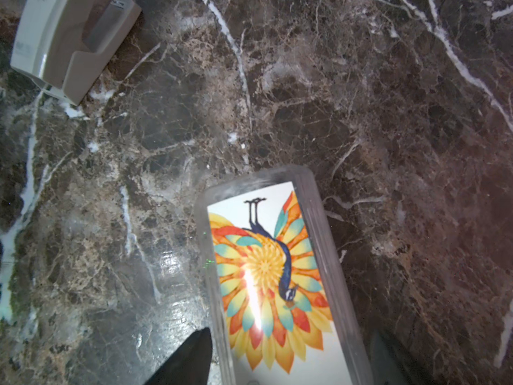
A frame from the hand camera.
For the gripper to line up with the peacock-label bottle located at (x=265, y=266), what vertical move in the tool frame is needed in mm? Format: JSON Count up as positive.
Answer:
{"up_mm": 19}
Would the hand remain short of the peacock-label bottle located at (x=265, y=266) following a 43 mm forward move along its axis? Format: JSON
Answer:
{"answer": false}
